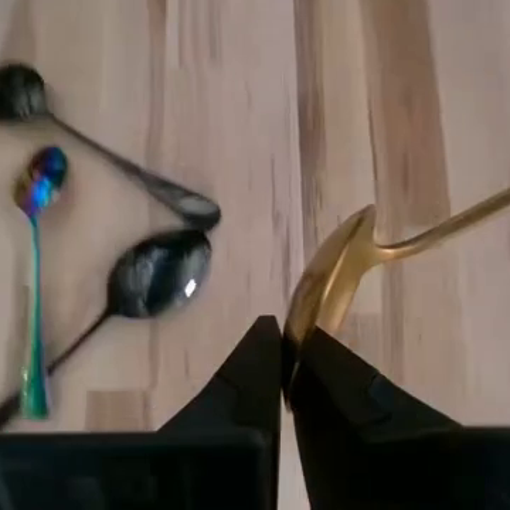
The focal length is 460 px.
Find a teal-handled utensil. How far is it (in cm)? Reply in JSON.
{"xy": [38, 184], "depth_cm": 29.2}
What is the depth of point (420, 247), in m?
0.27
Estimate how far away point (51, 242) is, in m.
0.29
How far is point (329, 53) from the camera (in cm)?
30.2
